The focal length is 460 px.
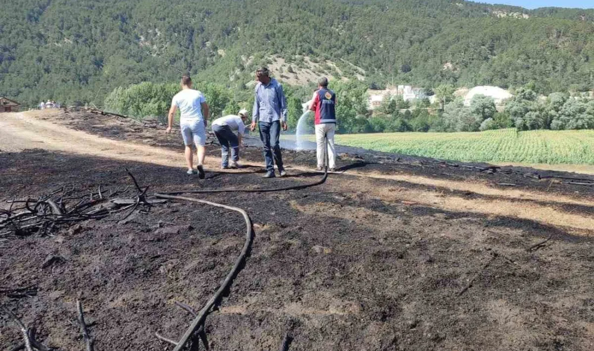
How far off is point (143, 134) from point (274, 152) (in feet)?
29.2

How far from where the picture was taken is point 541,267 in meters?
4.30

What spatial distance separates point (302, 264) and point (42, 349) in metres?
2.20

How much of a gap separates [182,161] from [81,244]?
5.99m

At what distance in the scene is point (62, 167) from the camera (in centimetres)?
920

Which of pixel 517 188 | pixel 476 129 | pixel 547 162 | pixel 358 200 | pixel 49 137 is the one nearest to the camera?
pixel 358 200

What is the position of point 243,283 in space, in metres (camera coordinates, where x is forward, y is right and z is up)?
(4.05, -0.47, -0.94)

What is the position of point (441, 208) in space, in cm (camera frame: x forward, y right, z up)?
(643, 200, -45)

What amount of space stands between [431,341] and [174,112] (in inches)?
247

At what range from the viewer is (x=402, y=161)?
11.9 meters

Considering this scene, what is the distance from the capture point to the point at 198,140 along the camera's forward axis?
8133mm

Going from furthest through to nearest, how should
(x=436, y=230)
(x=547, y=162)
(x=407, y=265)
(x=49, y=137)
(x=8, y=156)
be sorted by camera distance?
(x=547, y=162) → (x=49, y=137) → (x=8, y=156) → (x=436, y=230) → (x=407, y=265)

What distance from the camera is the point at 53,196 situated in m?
6.74

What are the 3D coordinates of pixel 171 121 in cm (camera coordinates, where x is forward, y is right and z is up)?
(817, -221, 96)

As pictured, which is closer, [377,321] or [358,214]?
[377,321]

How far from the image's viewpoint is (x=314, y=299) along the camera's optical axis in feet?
12.5

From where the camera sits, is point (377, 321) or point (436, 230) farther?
point (436, 230)

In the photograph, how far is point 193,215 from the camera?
5.82m

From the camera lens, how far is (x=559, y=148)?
1481 inches

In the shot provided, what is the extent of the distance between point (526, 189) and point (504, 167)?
13.3 ft

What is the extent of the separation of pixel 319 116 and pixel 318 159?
869 mm

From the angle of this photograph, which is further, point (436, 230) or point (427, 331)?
point (436, 230)

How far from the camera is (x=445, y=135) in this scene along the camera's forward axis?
54094 mm
